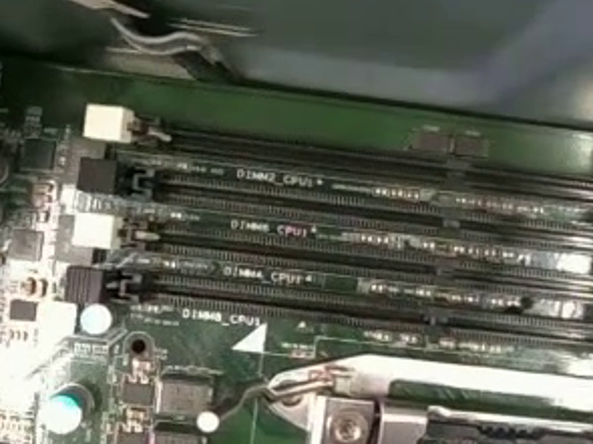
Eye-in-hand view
camera-to-spot at pixel (210, 372) distance (millimetres):
166
the spot at pixel (401, 57) camera depth (millimetres):
151
the spot at pixel (31, 101) / the spot at pixel (210, 372) distance (millimetres):
67
the spot at pixel (563, 153) camera depth (millimetres):
169
